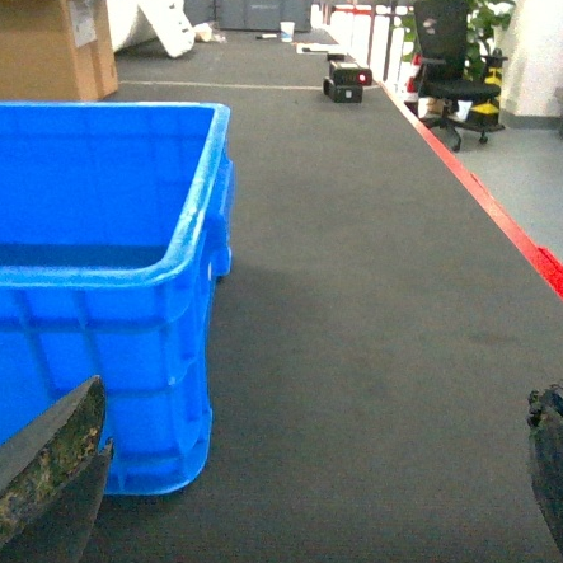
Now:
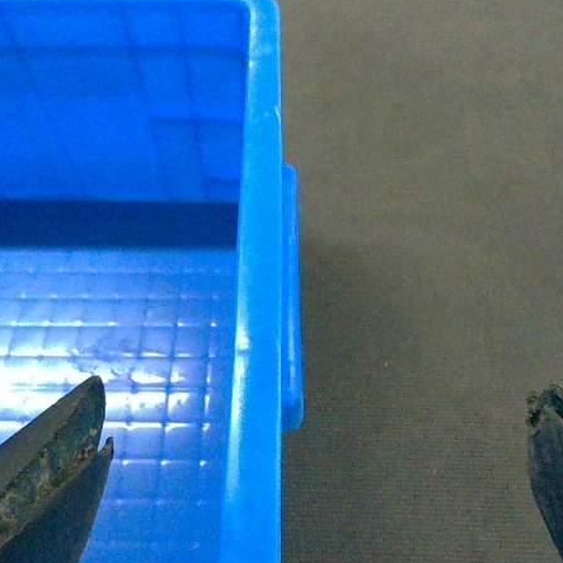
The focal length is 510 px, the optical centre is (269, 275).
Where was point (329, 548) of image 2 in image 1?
[258, 402]
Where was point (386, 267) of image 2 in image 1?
[307, 280]
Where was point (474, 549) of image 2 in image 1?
[355, 404]
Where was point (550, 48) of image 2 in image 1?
[429, 186]
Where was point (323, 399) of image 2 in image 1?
[259, 337]
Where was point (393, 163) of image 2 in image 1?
[317, 236]
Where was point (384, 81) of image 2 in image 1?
[314, 200]
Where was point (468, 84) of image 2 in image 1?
[371, 201]
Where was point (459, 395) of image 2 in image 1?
[351, 335]
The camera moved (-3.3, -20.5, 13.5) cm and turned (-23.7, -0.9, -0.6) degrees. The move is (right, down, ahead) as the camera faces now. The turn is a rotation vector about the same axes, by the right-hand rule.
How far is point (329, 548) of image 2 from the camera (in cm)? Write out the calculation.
Same point in image 1: (258, 402)
Lens distortion: small
Corrected for the turn = (258, 402) rotated by (23.7, 0.9, 0.6) degrees = (266, 188)
Shift in y = 188 - 548 = -360 px
Pixels from centre = 188 - 275 = -87 px
Depth = (focal length × move down - pixels from centre × move ahead) / shift = (510 × (-20.5) - (-87) × 13.5) / (-360) = (-10455 - (-1174.5)) / (-360) = -9280.5 / (-360) = 25.8 cm
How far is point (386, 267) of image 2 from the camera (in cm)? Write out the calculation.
Same point in image 1: (307, 280)
Lens distortion: small
Corrected for the turn = (307, 280) rotated by (23.7, 0.9, 0.6) degrees = (320, 57)
Shift in y = 57 - 267 = -210 px
Pixels from centre = 57 - 275 = -218 px
Depth = (focal length × move down - pixels from centre × move ahead) / shift = (510 × (-20.5) - (-218) × 13.5) / (-210) = (-10455 - (-2943)) / (-210) = -7512 / (-210) = 35.8 cm
